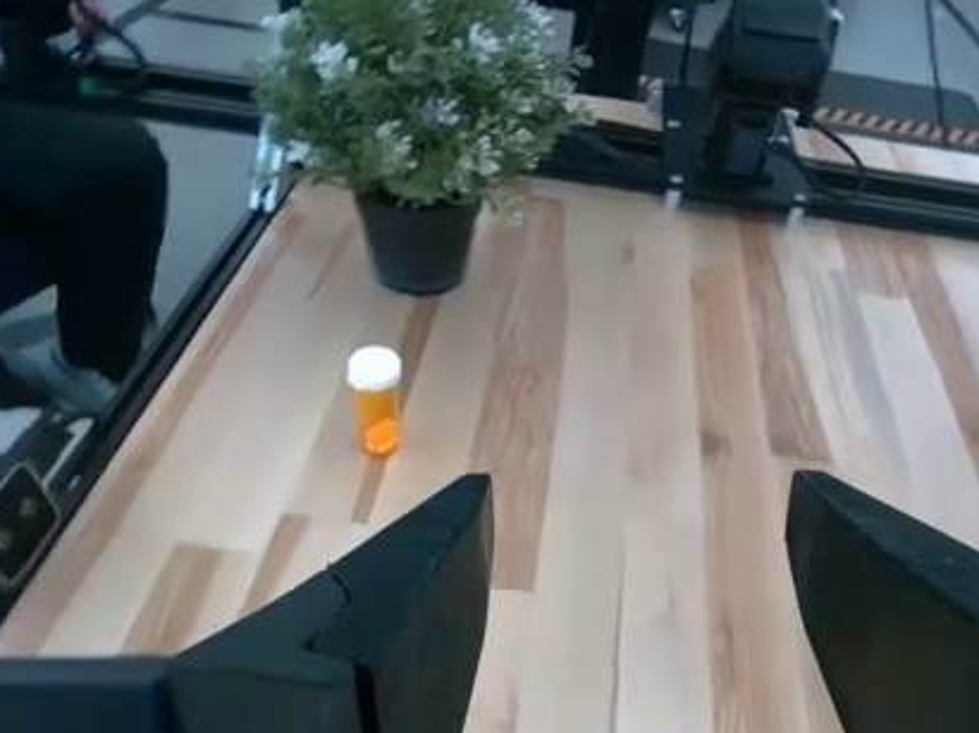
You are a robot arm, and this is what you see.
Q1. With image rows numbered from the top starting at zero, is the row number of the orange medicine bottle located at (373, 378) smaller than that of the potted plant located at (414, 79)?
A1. No

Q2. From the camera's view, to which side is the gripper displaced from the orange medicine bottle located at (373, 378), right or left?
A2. Right

